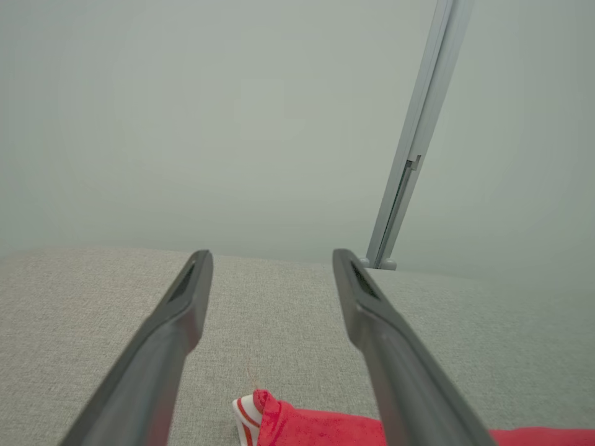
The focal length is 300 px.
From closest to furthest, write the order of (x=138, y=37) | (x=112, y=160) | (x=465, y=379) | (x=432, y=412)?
(x=432, y=412) → (x=465, y=379) → (x=138, y=37) → (x=112, y=160)

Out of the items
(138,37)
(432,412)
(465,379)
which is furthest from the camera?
(138,37)

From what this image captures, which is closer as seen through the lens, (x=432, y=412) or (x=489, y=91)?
(x=432, y=412)

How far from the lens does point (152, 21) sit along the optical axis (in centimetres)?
55.4

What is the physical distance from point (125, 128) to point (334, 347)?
606 mm

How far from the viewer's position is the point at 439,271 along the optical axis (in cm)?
81.5

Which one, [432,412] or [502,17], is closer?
[432,412]

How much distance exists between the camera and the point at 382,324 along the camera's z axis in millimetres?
74

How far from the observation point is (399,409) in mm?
59

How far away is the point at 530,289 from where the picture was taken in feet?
1.606

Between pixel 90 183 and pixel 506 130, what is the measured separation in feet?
3.072

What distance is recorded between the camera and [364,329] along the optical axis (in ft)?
0.258

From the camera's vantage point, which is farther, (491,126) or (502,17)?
(491,126)

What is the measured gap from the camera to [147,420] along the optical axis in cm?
5.3

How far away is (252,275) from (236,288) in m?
0.038

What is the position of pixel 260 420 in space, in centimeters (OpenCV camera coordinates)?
(-2.3, 12.3, 18.0)

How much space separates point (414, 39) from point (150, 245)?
72.8 cm

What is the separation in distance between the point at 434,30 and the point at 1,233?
1.068 metres

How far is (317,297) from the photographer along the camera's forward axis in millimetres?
362

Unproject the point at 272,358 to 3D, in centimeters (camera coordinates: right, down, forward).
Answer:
(-2.2, 12.0, 26.1)

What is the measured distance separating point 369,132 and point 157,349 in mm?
672

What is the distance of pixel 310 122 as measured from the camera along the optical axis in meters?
0.651

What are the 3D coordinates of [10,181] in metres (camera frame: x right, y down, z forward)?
(-0.644, -0.094, 0.631)
